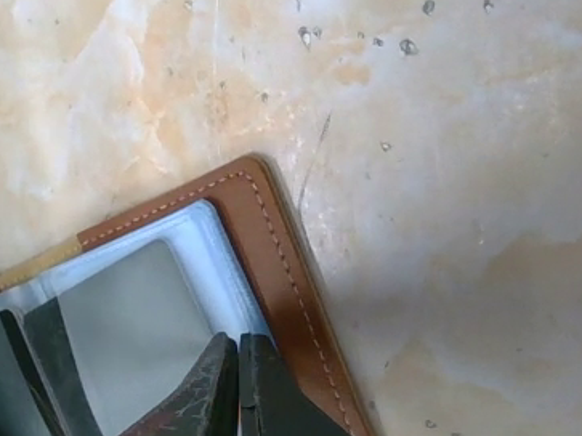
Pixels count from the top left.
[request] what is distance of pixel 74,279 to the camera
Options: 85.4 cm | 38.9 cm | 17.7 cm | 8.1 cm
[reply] 17.7 cm
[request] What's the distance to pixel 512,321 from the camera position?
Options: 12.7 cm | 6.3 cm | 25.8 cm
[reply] 12.7 cm
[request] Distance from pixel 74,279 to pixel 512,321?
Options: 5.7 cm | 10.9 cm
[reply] 10.9 cm
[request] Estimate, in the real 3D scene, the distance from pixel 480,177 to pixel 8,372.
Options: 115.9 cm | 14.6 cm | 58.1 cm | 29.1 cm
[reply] 14.6 cm
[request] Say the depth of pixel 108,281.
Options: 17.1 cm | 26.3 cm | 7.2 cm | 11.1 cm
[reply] 17.1 cm
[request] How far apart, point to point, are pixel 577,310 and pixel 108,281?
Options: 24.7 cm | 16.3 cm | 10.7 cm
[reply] 10.7 cm
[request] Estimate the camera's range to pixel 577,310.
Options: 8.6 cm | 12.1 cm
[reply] 12.1 cm
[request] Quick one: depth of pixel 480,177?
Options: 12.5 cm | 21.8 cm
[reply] 12.5 cm
